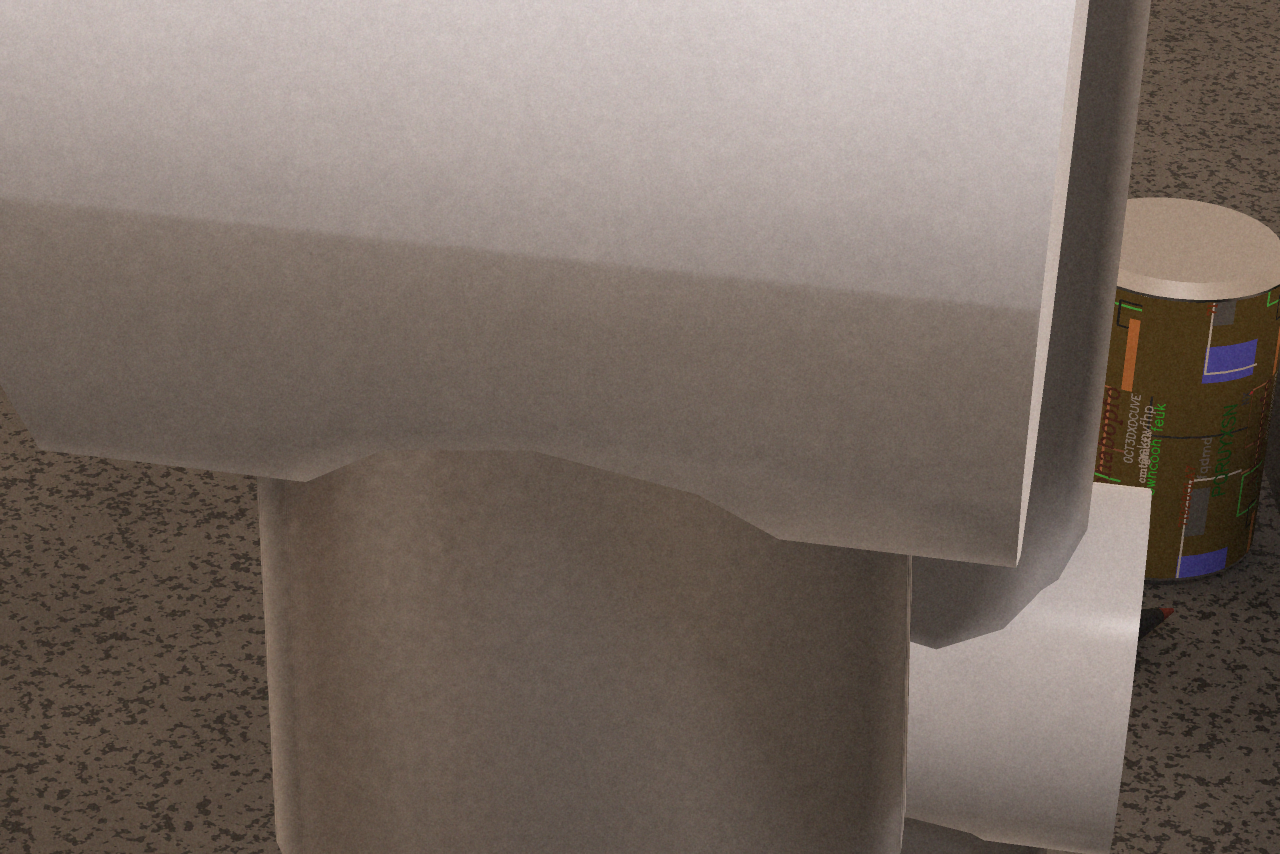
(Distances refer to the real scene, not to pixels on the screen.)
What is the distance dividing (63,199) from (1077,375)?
36.0cm

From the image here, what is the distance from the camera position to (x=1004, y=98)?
220 mm

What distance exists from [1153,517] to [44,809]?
366 mm

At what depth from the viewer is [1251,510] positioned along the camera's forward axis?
41.37 inches

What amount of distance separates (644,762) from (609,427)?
31 mm

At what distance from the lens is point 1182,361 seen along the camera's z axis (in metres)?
1.01

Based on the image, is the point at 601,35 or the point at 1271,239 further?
the point at 1271,239

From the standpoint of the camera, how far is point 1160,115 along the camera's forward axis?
55.60 inches

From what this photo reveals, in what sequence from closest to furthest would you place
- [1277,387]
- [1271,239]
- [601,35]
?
1. [601,35]
2. [1271,239]
3. [1277,387]

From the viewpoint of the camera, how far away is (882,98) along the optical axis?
0.22m

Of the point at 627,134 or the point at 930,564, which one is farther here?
the point at 930,564

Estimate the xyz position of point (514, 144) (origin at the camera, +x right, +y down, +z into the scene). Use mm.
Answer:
(-9, -20, 227)

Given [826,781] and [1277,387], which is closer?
[826,781]

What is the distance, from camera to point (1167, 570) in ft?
3.42

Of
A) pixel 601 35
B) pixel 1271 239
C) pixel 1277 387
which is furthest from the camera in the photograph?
pixel 1277 387

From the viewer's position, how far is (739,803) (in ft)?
0.85

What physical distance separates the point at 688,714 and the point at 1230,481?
0.80m

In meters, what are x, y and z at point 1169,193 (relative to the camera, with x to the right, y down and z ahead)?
(0.222, -0.098, 1.336)

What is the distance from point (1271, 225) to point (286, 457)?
1.10 m

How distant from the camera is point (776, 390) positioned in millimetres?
233

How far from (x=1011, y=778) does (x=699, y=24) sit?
399 mm

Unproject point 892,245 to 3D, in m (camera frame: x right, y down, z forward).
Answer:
(0.018, -0.013, 0.224)

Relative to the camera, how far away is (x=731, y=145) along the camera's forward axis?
22.4cm
